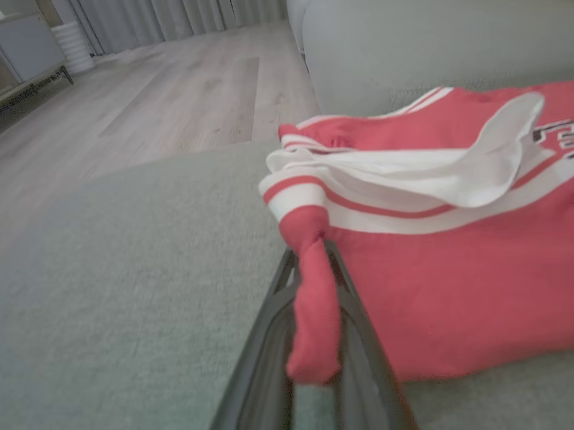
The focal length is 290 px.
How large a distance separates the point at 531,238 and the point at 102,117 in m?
1.872

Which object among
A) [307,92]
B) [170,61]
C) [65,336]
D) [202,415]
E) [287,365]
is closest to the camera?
[287,365]

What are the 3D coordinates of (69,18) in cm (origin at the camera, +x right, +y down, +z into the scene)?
(-192.7, -174.5, 269.9)

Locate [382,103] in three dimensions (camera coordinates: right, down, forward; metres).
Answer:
(0.135, -0.158, 0.409)

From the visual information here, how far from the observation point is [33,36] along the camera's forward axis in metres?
1.966

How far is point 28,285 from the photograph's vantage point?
177 mm

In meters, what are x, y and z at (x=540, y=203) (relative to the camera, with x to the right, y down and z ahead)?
(0.104, -0.005, 0.110)

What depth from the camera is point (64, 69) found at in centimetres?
228.8

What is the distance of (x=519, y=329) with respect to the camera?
81mm

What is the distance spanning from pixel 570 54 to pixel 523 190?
433 millimetres

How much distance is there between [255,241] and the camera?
154mm

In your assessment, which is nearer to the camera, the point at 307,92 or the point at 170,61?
the point at 307,92

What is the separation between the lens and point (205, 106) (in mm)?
1435

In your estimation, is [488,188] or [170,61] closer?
[488,188]

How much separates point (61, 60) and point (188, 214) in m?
2.754

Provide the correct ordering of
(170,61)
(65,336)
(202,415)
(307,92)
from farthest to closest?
1. (170,61)
2. (307,92)
3. (65,336)
4. (202,415)

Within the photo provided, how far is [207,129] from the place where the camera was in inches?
48.26

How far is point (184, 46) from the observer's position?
8.833 feet

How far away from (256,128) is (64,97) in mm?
1682

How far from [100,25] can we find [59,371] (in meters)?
3.826

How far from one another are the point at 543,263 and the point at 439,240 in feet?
0.116

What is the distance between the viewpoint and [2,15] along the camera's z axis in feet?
6.516
